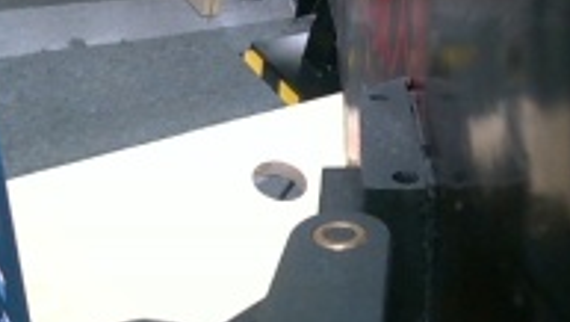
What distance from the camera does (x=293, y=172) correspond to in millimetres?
591

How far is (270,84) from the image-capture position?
1.747 m

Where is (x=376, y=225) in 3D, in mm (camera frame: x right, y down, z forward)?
(11, 8, 77)

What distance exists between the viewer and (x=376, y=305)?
0.064m

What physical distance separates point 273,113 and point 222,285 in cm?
21.2

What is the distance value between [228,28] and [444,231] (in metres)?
1.877

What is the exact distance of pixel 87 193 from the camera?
1.725 feet

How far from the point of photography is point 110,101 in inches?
60.99

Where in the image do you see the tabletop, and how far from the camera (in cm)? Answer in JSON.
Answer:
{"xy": [279, 178], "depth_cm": 58.3}

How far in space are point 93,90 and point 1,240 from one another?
1.433 meters

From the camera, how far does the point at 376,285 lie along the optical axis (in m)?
0.067

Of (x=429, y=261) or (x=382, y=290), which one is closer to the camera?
(x=382, y=290)

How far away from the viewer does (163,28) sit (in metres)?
1.831

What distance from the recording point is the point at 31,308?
0.447m

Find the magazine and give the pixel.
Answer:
[562,81]

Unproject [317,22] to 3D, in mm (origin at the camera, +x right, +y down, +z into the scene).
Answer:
(91, -378, 1717)

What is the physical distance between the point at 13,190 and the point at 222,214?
0.516ft
